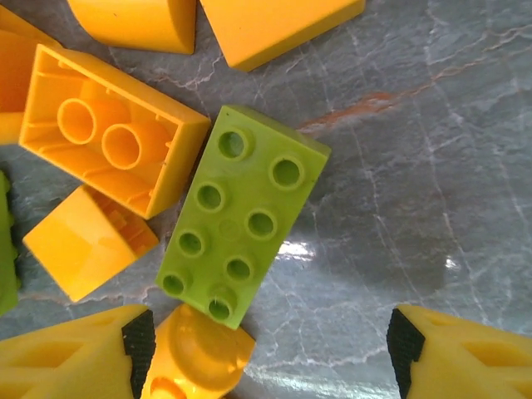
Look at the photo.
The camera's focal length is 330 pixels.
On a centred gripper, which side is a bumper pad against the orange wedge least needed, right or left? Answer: Right.
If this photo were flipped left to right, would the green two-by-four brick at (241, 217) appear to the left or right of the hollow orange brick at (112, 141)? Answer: Left.
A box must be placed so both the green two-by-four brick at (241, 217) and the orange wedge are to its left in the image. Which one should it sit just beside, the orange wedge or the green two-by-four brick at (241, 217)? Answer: The green two-by-four brick.
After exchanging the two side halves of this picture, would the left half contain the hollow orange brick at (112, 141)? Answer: No.
